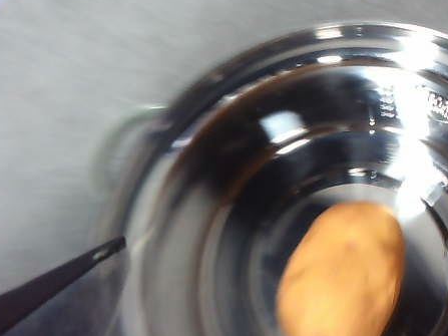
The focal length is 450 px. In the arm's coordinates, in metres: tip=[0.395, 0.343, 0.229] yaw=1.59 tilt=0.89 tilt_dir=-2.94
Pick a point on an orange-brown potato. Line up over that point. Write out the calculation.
Orange-brown potato: at (343, 287)
Spot straight below the gripper: (329, 313)
Gap right in the image ~ 0.008 m
Gap up in the image ~ 0.012 m
Image right, in the arm's axes = (cos(yaw), sin(yaw)) = (cos(1.59), sin(1.59)) = (-0.019, 1.000)
Image up, in the arm's axes = (-sin(yaw), cos(yaw)) = (-1.000, -0.019)
Move = gap right * image right + gap up * image up = 0.008 * (-0.019, 1.000) + 0.012 * (-1.000, -0.019) = (-0.012, 0.008) m
Goal = tip + move = (0.395, 0.343) + (-0.012, 0.008) = (0.383, 0.351) m
Length of the move = sqrt((-0.012)**2 + 0.008**2) = 0.014 m
Already lined up (within 0.02 m)? 0.014 < 0.02, so yes
